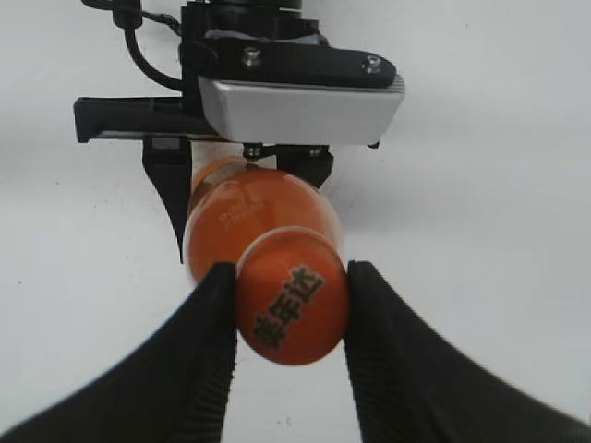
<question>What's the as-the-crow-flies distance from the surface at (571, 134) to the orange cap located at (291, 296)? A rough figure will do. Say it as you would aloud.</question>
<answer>three hundred ninety-five millimetres</answer>
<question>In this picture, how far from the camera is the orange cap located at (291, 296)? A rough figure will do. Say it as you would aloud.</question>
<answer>one hundred four millimetres</answer>
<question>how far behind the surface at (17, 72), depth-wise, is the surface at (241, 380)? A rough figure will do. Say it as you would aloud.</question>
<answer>sixty-six millimetres</answer>
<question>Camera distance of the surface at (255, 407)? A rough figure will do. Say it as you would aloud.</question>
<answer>three hundred sixty-eight millimetres</answer>
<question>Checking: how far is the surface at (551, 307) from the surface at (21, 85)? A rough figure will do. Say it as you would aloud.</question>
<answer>four hundred sixty-eight millimetres</answer>
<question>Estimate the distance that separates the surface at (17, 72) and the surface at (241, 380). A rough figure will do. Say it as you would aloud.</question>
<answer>two hundred seventy-three millimetres</answer>
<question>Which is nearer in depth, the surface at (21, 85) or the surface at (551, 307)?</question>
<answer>the surface at (21, 85)</answer>
